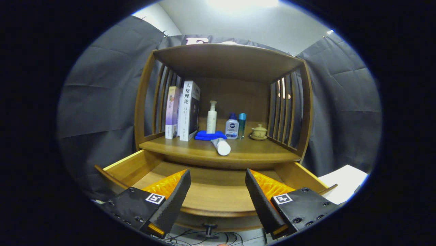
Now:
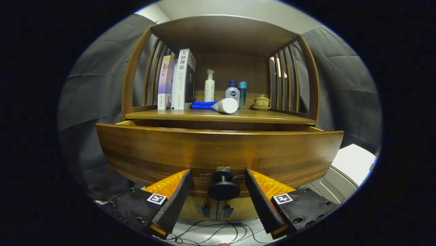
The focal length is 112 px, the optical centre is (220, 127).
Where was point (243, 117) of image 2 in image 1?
[233, 158]
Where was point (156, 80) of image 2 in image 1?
[163, 107]
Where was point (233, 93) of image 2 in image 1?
[233, 125]
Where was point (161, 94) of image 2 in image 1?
[168, 125]
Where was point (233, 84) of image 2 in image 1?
[233, 117]
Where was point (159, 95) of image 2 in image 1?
[167, 125]
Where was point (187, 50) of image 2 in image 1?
[191, 82]
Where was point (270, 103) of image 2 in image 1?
[267, 132]
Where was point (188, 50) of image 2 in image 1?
[192, 82]
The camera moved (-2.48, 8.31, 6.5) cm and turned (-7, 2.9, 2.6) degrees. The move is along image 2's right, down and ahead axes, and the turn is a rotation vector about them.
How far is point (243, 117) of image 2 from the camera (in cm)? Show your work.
Same point in image 1: (233, 158)
Lens distortion: too large to triangulate
Depth by eye ≈ 23.1 cm
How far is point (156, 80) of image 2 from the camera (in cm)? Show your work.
Same point in image 1: (163, 107)
Lens distortion: too large to triangulate
Depth by eye ≈ 34.8 cm
